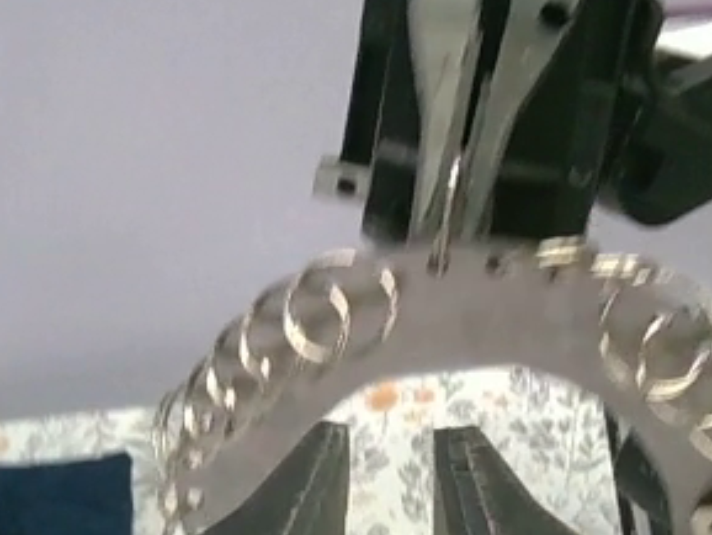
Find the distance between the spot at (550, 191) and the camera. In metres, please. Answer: 0.254 metres
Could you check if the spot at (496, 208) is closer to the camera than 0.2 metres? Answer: No
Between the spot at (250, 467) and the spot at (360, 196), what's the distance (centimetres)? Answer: 10.5 centimetres
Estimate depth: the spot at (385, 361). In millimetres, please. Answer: 188 millimetres
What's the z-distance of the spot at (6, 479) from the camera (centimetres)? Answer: 79.9 centimetres
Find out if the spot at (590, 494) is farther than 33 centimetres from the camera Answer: Yes
